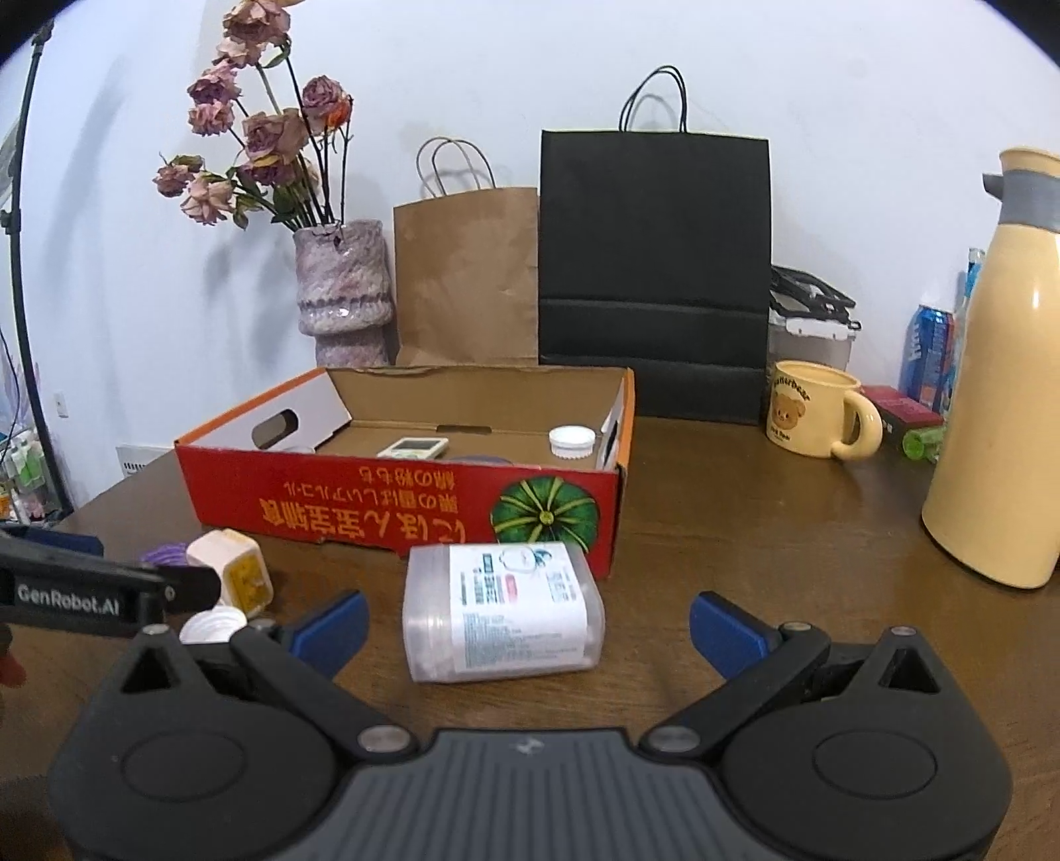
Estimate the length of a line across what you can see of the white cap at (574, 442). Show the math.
Physical size ≈ 4.0 cm
Edges: (550, 442), (595, 442)
Size in pixels = 595 - 550 = 45 px
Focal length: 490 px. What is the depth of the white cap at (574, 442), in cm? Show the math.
Distance from the camera = focal length · physical size / size in pixels = 490 · 4.0 / 45 = 43.6 cm
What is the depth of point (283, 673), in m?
0.068
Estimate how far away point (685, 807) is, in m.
0.043
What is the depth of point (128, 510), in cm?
35.6
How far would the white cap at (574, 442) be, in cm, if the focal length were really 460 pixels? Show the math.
Distance from the camera = focal length · physical size / size in pixels = 460 · 4.0 / 45 = 40.9 cm
